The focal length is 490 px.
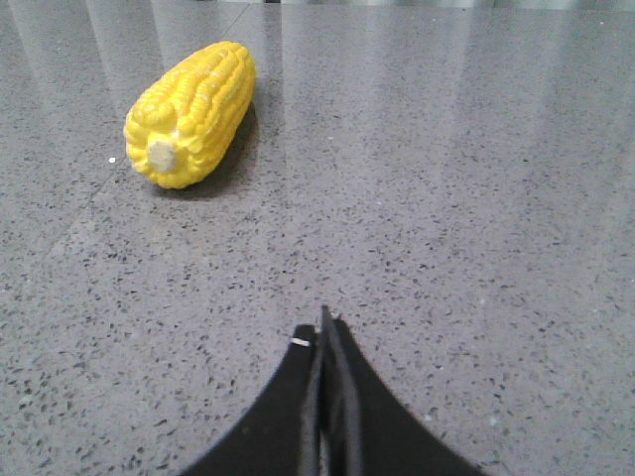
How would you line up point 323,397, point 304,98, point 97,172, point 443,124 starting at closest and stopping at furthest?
point 323,397, point 97,172, point 443,124, point 304,98

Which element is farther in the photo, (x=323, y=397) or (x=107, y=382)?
(x=107, y=382)

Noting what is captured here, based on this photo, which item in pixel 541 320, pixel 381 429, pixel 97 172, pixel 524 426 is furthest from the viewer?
pixel 97 172

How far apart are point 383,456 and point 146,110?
20.6cm

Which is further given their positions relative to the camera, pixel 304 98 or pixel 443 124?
pixel 304 98

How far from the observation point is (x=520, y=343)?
178 mm

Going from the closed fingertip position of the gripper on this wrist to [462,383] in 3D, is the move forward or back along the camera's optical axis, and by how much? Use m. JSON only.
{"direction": "forward", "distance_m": 0.048}

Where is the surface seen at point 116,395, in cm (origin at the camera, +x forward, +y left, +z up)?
(16.0, 6.4, -5.5)

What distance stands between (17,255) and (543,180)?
0.266m

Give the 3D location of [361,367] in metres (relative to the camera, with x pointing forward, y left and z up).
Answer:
(0.090, -0.009, -0.026)

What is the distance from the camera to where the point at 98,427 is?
0.150m

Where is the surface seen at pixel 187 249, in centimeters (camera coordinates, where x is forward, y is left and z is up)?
(22.1, 5.7, -1.0)

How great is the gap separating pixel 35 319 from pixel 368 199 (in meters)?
0.159

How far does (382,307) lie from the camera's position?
0.192 m

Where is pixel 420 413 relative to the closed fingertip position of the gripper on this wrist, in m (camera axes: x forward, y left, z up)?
(0.039, -0.030, -0.027)

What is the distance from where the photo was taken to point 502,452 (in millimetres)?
145

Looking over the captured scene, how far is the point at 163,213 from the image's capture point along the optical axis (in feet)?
0.801

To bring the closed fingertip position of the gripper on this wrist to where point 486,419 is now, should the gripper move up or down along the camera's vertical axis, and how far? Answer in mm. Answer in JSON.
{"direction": "down", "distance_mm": 28}

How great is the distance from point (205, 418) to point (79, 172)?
181 mm

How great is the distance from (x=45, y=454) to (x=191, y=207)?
0.428ft

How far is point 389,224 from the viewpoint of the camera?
238 mm

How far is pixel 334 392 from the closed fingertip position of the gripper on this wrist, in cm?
3.3

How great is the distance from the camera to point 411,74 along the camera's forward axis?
1.363ft

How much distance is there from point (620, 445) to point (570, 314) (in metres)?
0.054

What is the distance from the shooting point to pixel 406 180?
0.272 meters

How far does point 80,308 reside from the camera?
0.191 metres

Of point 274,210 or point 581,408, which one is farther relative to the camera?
point 274,210
